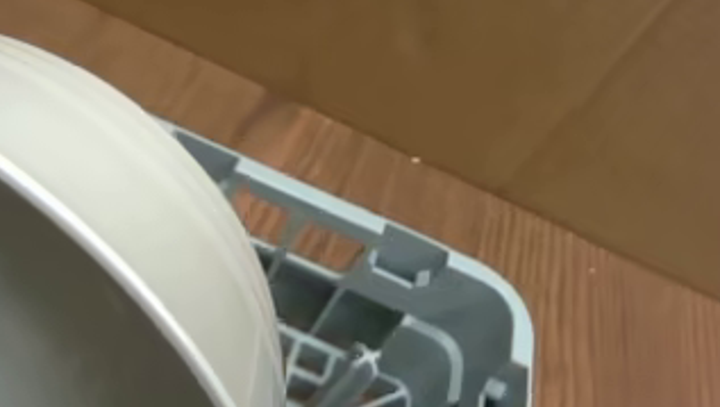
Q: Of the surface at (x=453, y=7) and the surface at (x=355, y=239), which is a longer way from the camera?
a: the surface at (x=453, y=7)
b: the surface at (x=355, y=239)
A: a
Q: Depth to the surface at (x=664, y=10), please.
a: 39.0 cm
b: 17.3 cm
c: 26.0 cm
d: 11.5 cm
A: a
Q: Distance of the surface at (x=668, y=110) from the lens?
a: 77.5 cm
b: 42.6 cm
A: b
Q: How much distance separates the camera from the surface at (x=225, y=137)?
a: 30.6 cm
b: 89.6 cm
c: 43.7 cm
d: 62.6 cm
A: c
